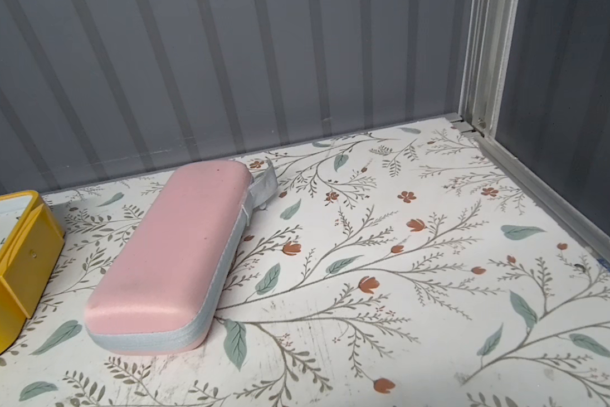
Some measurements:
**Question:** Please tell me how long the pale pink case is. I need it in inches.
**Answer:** approx. 6.7 inches

